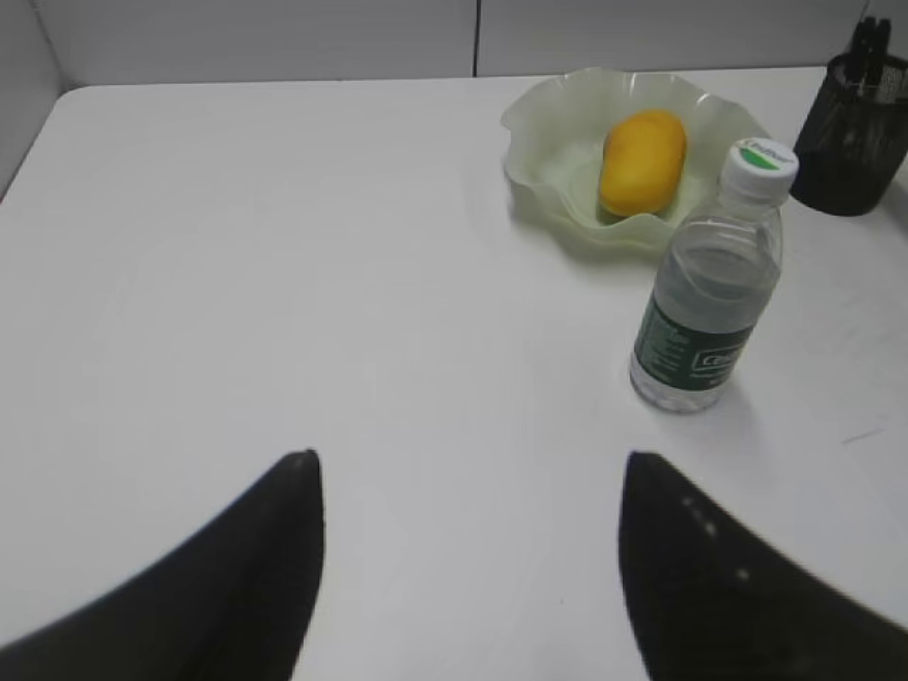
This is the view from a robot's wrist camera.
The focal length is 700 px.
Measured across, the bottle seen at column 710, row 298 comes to 58 mm.
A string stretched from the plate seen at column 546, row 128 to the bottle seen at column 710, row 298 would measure 281 mm.
